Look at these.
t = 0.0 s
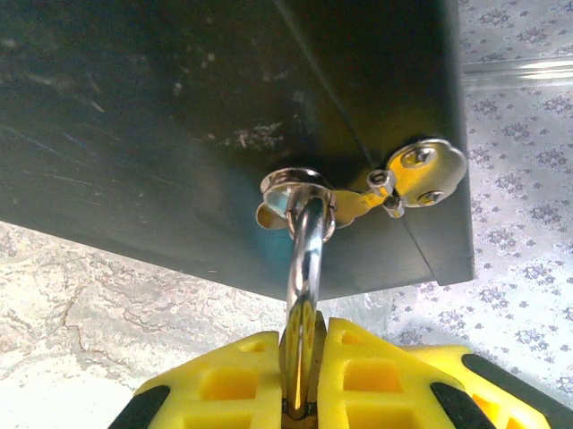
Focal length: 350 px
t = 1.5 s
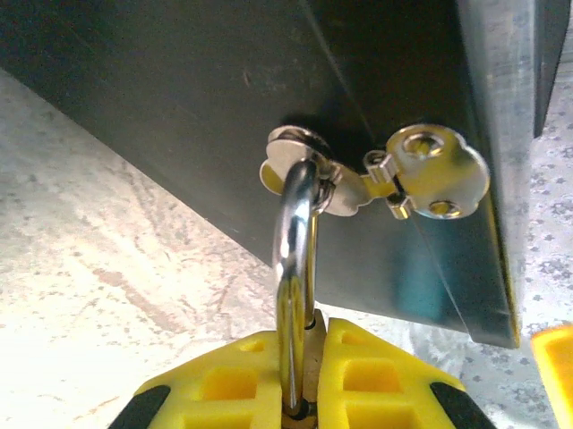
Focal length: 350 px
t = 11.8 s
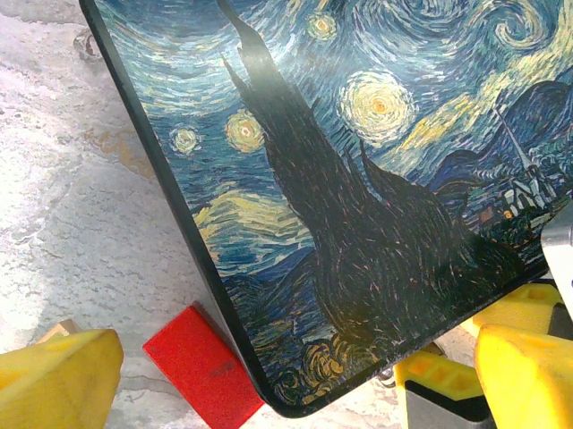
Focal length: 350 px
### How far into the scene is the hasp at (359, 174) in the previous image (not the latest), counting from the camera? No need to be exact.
Roughly 8 cm

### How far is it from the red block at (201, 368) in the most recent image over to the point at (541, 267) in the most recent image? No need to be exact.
Roughly 15 cm

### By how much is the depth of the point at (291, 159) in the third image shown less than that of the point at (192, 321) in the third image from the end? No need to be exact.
9 cm

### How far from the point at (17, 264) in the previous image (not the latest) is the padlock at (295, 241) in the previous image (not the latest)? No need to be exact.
Roughly 8 cm

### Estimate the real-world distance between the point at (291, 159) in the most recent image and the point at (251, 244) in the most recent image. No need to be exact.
Roughly 3 cm

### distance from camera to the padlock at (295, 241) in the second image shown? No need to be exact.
Roughly 6 cm

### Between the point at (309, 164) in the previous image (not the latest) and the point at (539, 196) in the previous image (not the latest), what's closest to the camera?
The point at (309, 164) in the previous image (not the latest)

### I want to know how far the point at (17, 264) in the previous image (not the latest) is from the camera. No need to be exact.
Roughly 10 cm

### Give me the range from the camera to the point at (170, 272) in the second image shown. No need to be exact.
Roughly 13 cm

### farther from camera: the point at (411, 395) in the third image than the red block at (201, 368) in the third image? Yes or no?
No

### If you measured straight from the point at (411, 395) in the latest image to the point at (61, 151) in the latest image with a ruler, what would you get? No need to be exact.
Roughly 21 cm

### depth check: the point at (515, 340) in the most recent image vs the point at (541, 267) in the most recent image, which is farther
The point at (541, 267) in the most recent image

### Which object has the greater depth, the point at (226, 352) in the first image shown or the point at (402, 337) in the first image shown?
The point at (402, 337) in the first image shown

